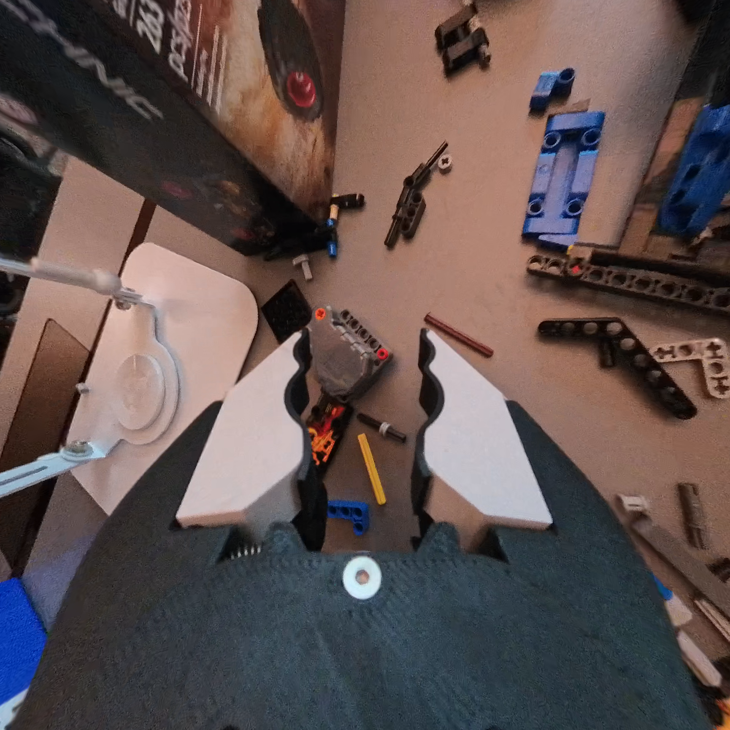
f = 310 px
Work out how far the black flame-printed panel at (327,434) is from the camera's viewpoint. Looks like 18.2 centimetres.
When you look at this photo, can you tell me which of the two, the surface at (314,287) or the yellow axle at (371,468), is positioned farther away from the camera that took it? Farther: the surface at (314,287)
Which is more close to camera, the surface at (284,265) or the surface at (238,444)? The surface at (238,444) sits closer.
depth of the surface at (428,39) Depth: 18.1 centimetres.
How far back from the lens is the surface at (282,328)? Approximately 20.7 centimetres.
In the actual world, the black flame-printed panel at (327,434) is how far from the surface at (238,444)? Just about 10.7 centimetres.
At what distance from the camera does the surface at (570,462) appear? The camera is 7.2 centimetres from the surface at (570,462).
